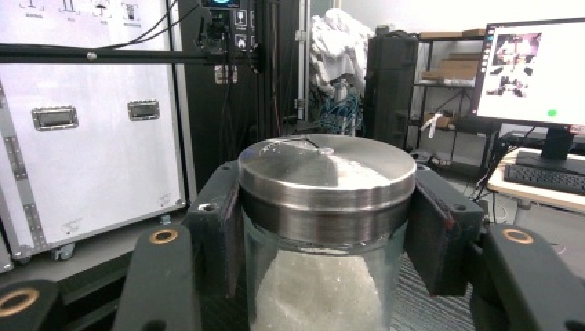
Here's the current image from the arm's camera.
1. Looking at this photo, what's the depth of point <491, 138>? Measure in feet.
~7.6 feet.
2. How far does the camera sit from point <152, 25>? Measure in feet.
~5.1 feet.
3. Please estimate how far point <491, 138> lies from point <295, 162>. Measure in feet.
~8.9 feet.
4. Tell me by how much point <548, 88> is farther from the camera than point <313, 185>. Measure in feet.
~3.2 feet.
